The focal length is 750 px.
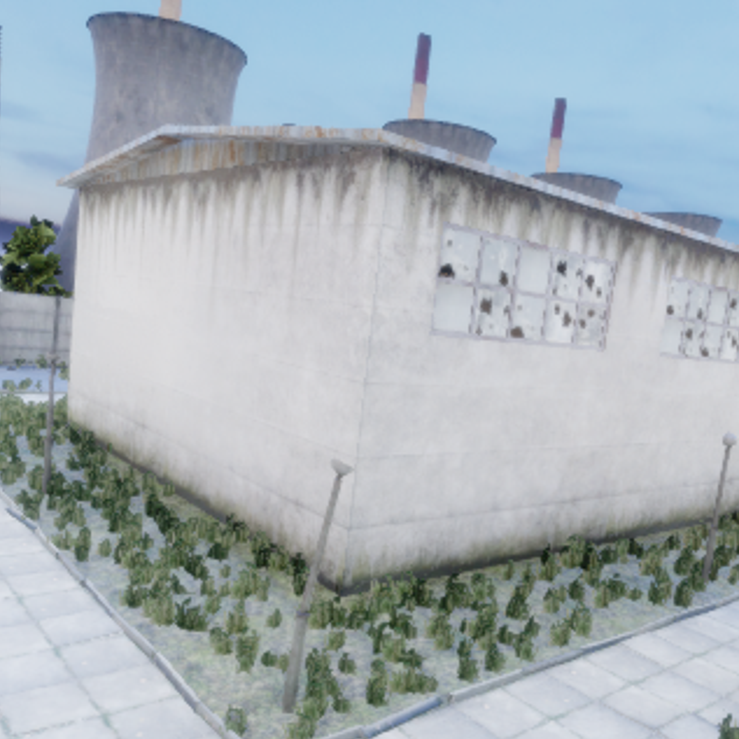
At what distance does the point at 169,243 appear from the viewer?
2003cm

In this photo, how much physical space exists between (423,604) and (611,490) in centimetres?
732

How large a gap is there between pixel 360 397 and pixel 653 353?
9.24 m

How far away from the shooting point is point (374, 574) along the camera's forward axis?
1395 cm

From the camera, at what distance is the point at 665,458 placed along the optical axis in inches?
778

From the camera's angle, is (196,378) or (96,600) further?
(196,378)

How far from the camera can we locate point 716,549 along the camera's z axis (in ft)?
57.5

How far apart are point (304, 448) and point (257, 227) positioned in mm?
5010

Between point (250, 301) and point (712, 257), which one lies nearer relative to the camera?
point (250, 301)

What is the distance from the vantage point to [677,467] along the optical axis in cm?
2021

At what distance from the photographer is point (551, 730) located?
9576 mm

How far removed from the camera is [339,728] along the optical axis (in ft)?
30.4

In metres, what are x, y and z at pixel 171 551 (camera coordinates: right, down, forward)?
(-3.73, 3.50, 14.43)

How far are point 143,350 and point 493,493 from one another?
10.9m

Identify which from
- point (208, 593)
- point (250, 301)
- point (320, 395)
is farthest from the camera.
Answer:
point (250, 301)

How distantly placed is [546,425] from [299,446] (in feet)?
18.4

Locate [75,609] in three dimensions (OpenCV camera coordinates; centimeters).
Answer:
(-463, 385, 1211)

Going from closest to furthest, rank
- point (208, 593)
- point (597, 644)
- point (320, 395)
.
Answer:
point (597, 644) < point (208, 593) < point (320, 395)

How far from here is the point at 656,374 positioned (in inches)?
742

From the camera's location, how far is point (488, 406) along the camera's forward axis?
15.2 m

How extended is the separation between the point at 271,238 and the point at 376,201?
139 inches

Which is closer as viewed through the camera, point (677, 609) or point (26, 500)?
point (677, 609)

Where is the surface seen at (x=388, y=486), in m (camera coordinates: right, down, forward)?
(0.39, 2.20, 13.86)
